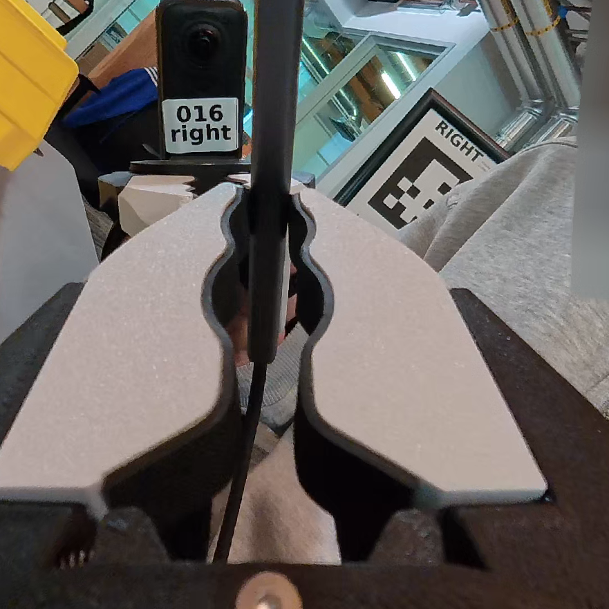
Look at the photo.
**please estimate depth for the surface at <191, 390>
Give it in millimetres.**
77 millimetres.

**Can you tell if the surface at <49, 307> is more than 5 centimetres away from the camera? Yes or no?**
Yes.

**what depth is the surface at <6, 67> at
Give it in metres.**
0.289 metres.

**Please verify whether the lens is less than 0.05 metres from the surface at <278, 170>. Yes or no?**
No.

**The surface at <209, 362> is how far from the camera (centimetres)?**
8.1 centimetres.

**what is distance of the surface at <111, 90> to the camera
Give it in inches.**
98.2 inches.

